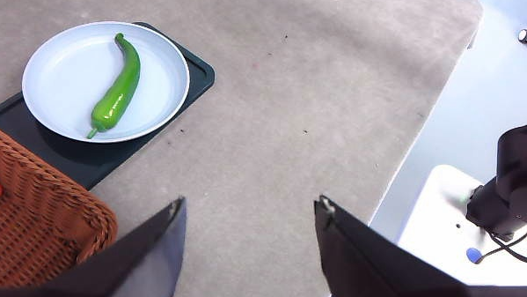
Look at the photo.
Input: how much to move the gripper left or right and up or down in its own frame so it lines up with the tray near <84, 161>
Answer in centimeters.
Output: 19.4 cm to the left and 12.6 cm down.
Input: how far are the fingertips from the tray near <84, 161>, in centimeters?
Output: 38.3 cm.
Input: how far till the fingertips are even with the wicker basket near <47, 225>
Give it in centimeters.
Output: 24.4 cm.
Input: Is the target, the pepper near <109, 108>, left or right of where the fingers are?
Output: Left.
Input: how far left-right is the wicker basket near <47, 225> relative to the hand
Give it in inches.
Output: 8.4 in to the left.
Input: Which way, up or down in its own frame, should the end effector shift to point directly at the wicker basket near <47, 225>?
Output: Down.
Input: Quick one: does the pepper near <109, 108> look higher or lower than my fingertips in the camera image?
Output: Higher.
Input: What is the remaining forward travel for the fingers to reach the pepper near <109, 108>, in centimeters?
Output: 35.1 cm.
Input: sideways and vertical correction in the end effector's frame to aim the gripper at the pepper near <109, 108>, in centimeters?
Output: 17.4 cm to the left and 7.6 cm down.
